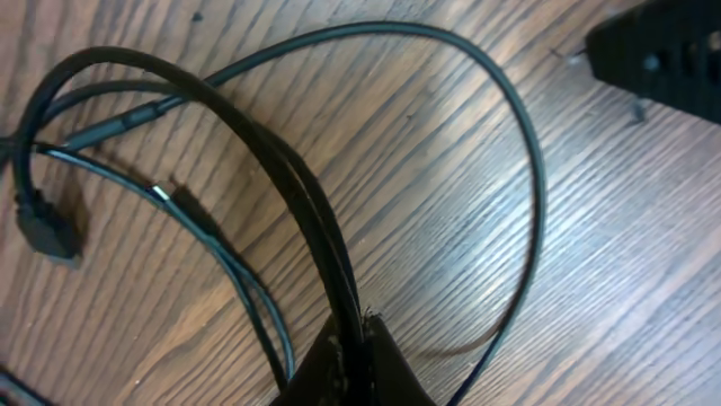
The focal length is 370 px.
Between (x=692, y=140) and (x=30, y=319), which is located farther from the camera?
(x=30, y=319)

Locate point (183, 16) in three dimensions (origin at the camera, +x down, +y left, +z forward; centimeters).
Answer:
(-6.9, 6.6, 13.3)

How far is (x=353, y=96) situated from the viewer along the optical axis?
5.65 inches

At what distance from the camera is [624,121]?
0.483 ft

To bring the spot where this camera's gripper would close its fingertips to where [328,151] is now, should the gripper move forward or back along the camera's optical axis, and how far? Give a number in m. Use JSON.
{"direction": "forward", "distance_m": 0.056}

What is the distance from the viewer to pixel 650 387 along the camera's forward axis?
199mm

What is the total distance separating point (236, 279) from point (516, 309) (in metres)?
0.135

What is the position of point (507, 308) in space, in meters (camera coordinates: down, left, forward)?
(0.052, -0.072, 0.180)

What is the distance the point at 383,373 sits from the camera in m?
0.063

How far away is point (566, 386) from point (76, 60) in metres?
0.275

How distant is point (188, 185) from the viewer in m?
0.156

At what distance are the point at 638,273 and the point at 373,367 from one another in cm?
16.9

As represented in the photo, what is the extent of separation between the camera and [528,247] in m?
0.168

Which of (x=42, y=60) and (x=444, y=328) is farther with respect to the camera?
(x=444, y=328)

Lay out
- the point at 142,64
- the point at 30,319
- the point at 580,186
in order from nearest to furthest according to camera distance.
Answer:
the point at 142,64 < the point at 580,186 < the point at 30,319

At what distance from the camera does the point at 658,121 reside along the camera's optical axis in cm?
14.7

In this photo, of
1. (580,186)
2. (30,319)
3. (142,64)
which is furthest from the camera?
(30,319)

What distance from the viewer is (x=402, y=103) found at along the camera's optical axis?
145 mm

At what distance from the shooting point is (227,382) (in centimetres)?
19.6

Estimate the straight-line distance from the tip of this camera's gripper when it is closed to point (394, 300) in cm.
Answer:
8.5

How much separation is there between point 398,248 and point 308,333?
0.213ft

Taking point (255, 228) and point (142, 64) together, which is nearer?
point (142, 64)

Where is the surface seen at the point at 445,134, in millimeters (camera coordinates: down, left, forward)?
(-28, -34, 149)

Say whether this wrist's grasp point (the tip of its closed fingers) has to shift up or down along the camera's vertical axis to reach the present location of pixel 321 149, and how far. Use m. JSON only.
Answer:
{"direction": "up", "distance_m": 0.056}

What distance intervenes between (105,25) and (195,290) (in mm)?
116

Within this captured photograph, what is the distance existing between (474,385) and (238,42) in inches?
7.93

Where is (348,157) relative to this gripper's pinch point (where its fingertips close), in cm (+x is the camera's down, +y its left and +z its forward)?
(-5.3, 0.4, 5.7)
